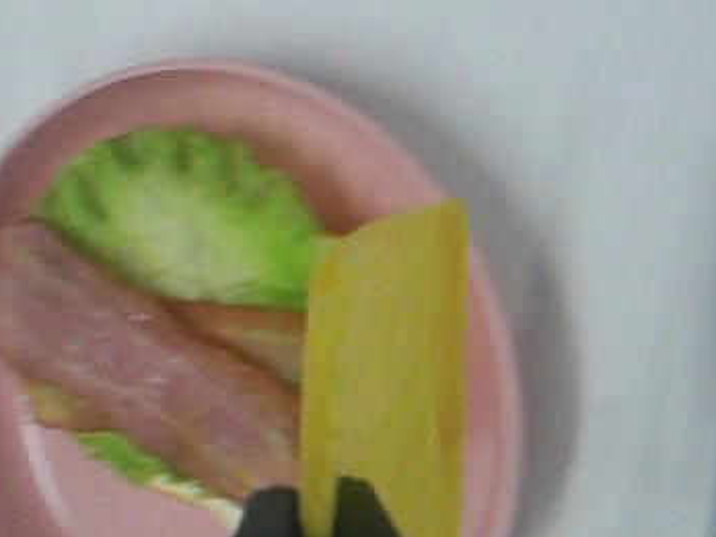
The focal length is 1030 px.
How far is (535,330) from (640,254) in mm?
37

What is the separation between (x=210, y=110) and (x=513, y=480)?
14.7cm

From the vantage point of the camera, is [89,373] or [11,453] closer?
[89,373]

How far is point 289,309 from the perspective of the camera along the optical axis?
30.2 cm

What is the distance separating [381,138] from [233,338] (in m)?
0.07

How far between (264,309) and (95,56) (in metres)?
0.12

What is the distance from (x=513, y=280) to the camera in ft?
1.02

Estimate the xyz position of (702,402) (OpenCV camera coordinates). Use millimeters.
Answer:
(95, 37, 293)

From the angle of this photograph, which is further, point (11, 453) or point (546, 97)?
point (11, 453)

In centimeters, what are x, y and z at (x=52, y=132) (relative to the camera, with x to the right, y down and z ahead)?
(-10.0, -4.5, 33.3)

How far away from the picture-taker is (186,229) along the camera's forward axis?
318 millimetres

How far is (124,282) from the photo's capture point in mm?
322

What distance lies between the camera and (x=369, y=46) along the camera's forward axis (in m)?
0.33

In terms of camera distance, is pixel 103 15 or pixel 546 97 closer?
pixel 546 97

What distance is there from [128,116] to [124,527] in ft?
0.46

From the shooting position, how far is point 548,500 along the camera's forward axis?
307mm

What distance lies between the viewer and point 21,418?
0.36m

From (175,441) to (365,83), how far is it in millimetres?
126

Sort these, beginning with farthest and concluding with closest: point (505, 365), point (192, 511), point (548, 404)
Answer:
1. point (192, 511)
2. point (548, 404)
3. point (505, 365)

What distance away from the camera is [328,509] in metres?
0.11

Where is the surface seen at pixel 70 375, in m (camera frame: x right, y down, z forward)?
(-0.092, 0.034, 0.323)

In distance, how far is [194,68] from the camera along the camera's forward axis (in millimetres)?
312

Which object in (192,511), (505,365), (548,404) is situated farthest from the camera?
(192,511)
